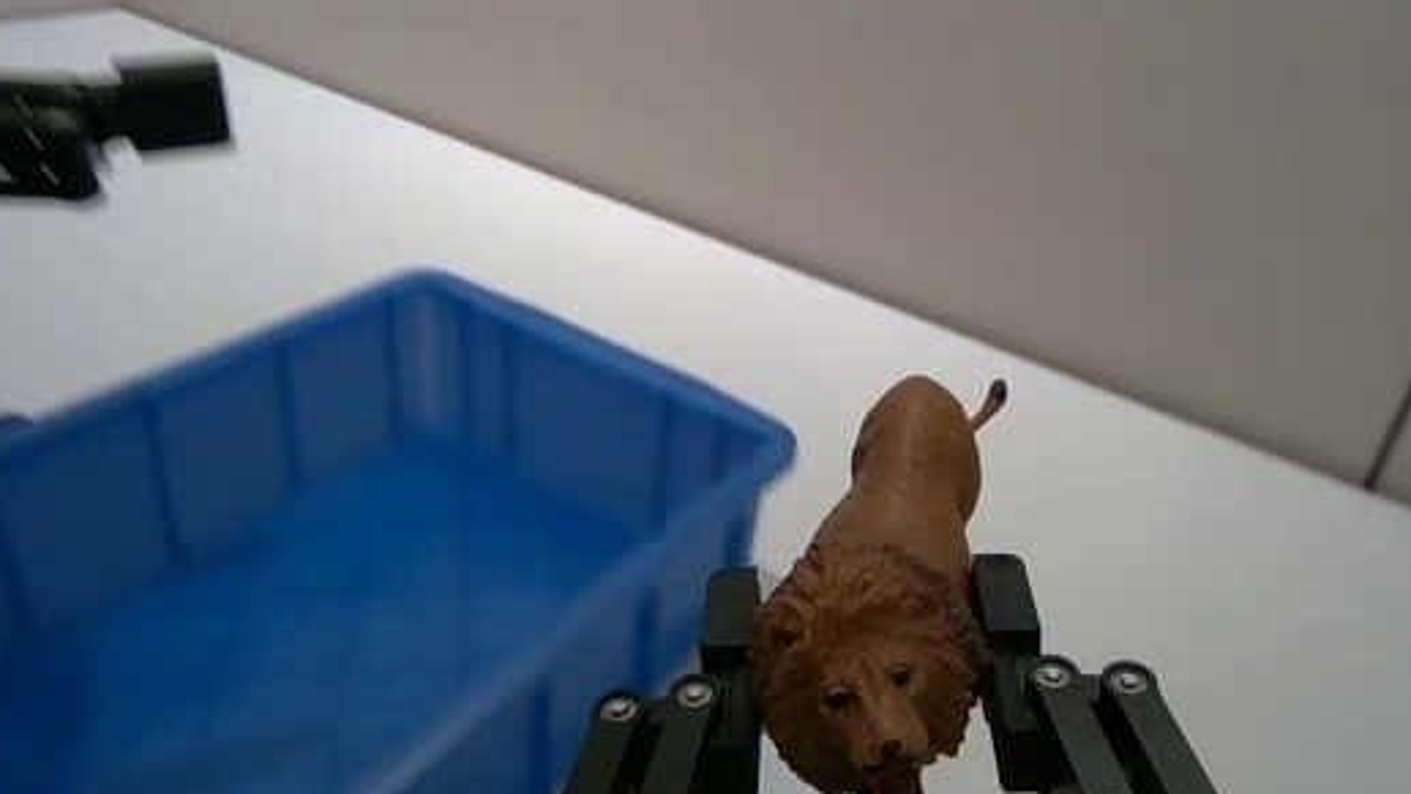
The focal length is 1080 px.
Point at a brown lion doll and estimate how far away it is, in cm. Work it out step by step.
Position in the image: (874, 626)
Endpoints: (777, 588), (970, 602)
Span in pixels = √((970 - 777)² + (602 - 588)²) = 194 px
Physical span ≈ 2.8 cm
Depth = focal length × physical span / span in pixels = 1080 × 2.8 / 194 = 15.6 cm
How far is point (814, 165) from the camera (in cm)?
60.4
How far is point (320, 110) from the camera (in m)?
0.718
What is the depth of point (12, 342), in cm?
44.9
